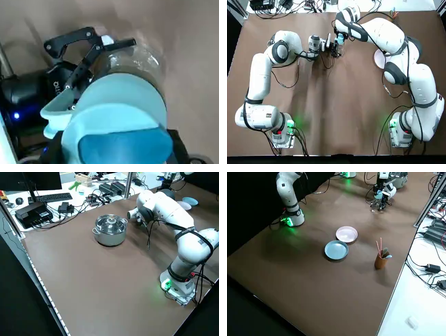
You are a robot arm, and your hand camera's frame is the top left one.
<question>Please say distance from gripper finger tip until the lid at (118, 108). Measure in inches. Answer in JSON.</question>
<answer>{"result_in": 1.7}</answer>
